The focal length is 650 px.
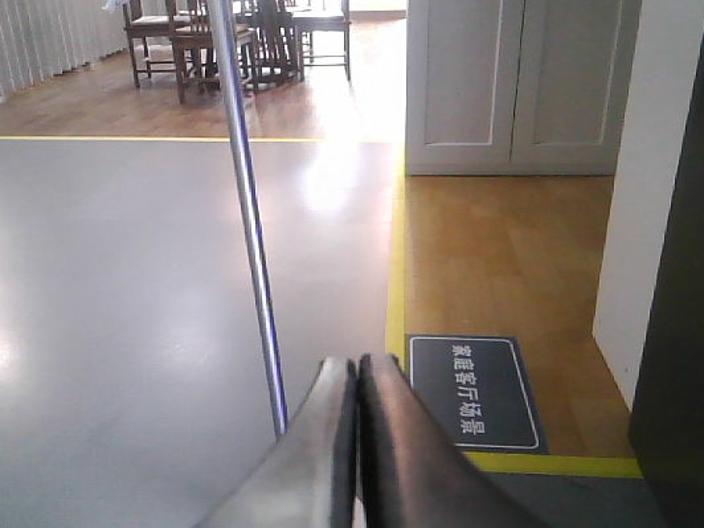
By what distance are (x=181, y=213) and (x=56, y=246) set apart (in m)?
0.48

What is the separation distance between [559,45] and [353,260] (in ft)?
4.35

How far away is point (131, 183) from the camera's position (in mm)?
3013

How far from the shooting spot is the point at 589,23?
104.31 inches

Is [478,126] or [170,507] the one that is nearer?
[170,507]

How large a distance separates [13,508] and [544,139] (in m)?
2.41

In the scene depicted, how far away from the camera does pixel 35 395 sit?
5.331 ft

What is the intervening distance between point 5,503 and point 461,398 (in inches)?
38.52

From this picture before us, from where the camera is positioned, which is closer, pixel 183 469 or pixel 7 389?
pixel 183 469

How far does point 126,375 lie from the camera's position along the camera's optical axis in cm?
168.6

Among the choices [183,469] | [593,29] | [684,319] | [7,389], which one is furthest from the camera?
[593,29]

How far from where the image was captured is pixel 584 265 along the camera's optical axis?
7.067ft

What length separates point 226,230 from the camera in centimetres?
247.7

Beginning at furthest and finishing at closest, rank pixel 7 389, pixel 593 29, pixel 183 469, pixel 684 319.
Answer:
pixel 593 29, pixel 7 389, pixel 183 469, pixel 684 319

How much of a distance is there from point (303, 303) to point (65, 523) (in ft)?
2.91

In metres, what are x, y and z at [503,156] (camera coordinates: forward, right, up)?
(2.932, 0.681, 0.483)

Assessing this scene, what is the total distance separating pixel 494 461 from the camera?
137.2 centimetres

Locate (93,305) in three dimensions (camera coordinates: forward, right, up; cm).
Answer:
(200.8, -78.8, -12.5)

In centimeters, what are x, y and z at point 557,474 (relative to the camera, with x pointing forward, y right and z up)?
(133.5, 41.2, -42.1)

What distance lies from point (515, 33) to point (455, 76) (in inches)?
11.51

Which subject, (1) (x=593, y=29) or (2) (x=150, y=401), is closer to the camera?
(2) (x=150, y=401)

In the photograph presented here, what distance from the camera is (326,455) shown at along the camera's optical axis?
0.273 ft

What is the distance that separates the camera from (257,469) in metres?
0.08
